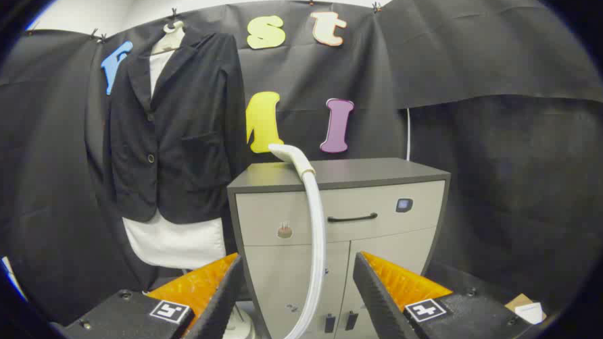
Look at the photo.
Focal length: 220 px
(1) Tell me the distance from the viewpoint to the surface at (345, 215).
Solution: approx. 0.454m
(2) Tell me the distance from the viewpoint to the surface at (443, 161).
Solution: approx. 0.847m
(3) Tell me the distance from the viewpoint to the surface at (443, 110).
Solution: approx. 0.795m
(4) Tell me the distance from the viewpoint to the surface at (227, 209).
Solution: approx. 0.525m
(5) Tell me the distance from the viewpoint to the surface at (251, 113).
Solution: approx. 0.910m
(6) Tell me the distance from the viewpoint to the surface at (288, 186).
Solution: approx. 0.432m
